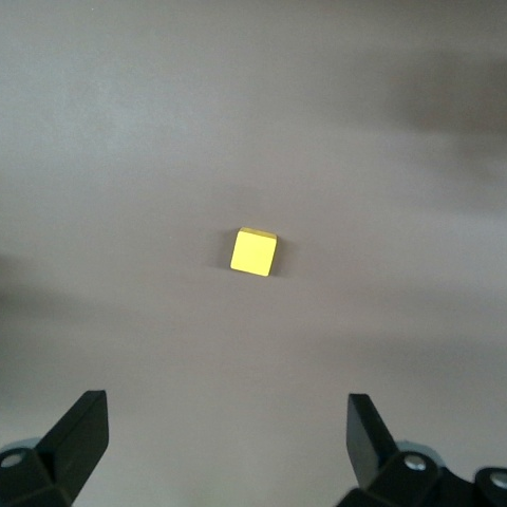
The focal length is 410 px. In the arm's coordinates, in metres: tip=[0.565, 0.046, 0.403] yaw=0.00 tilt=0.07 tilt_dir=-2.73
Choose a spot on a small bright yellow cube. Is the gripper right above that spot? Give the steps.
Small bright yellow cube: pixel (254, 245)
Spot straight below the gripper: (265, 261)
Gap right in the image ≈ -0.014 m
Gap up in the image ≈ 0.021 m
Image right, in the arm's axes = (cos(yaw), sin(yaw)) = (cos(0.00), sin(0.00)) = (1.000, 0.000)
Image up, in the arm's axes = (-sin(yaw), cos(yaw)) = (0.000, 1.000)
Move = gap right · image right + gap up · image up = -0.014 · (1.000, 0.000) + 0.021 · (0.000, 1.000) = (-0.014, 0.021) m
Target = tip + move = (0.565, 0.046) + (-0.014, 0.021) = (0.551, 0.067) m
Distance to move = √((-0.014)² + 0.021²) = 0.025 m
Lined up (within 0.02 m)? 0.025 ≥ 0.02, so no
